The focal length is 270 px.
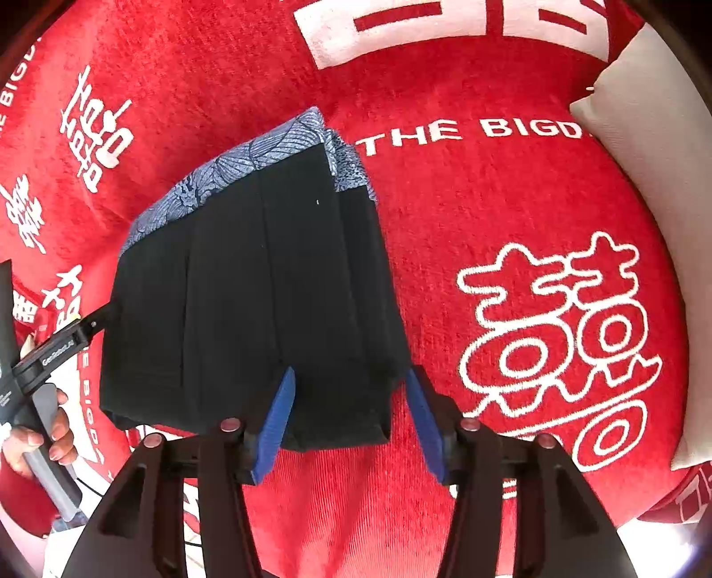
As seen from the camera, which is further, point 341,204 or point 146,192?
point 146,192

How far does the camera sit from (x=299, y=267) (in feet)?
0.440

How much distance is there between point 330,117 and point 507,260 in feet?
0.706

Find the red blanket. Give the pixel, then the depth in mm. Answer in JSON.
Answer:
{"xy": [490, 214], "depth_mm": 170}

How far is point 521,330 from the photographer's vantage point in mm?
148

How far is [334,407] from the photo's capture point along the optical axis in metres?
0.117

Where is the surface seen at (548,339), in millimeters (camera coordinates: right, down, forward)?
(126, 24, 140)

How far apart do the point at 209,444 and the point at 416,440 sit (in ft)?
0.427

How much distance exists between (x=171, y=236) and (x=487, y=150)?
265mm

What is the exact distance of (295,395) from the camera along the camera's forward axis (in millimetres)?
120

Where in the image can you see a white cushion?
(645,147)

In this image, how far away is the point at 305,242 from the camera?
13.6 cm

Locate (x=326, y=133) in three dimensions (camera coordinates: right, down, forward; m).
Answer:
(-0.014, -0.100, 0.141)

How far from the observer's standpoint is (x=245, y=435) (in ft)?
0.235

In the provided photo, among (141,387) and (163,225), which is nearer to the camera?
(141,387)

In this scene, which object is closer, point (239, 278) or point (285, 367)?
point (285, 367)

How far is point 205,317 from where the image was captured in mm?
145

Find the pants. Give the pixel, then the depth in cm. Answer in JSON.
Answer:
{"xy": [254, 307], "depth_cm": 13.5}

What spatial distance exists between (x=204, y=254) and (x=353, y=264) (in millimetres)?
95

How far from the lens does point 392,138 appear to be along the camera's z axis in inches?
8.27
